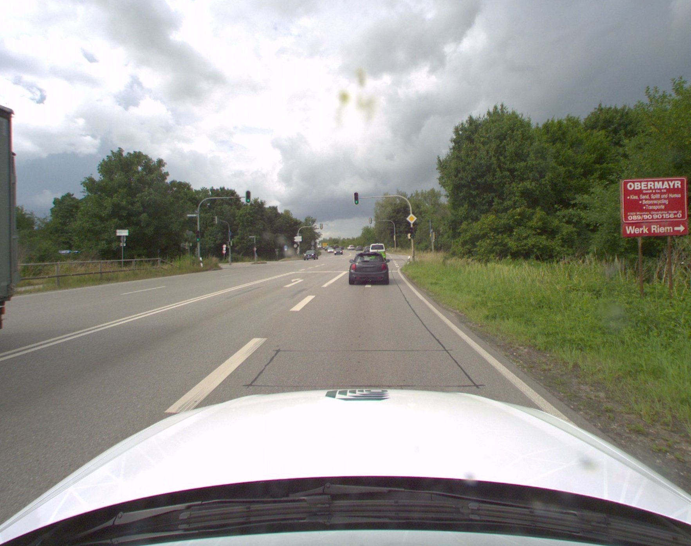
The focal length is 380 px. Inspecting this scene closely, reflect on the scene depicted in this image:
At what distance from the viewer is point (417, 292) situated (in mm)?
13155

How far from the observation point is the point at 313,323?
799 cm

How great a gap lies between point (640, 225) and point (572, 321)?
2.26 m

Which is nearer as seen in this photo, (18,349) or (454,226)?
(18,349)

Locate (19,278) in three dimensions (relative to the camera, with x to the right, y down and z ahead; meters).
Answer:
(-5.55, 0.08, 6.58)

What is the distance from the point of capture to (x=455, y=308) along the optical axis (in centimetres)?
958

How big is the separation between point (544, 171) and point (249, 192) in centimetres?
2133

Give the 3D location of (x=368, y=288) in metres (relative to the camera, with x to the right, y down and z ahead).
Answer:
(0.94, 0.55, 15.05)

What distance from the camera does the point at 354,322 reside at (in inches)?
315

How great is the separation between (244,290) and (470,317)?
30.6 feet

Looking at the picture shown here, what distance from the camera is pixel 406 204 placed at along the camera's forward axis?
7894cm

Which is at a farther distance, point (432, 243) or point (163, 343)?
point (432, 243)

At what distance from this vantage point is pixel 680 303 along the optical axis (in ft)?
22.2

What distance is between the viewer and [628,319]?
5995mm

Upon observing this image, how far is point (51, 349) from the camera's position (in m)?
6.29

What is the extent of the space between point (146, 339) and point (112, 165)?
30103mm

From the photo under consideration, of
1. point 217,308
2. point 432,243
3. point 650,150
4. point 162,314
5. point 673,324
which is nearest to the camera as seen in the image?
point 673,324

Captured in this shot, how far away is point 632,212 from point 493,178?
17605 millimetres

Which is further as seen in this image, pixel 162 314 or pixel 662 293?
pixel 162 314

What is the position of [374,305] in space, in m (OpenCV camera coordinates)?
(0.77, 0.85, 10.25)

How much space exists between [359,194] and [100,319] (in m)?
22.4

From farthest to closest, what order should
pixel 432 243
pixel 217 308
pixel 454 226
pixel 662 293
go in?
pixel 432 243, pixel 454 226, pixel 217 308, pixel 662 293

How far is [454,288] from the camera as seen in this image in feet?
42.2
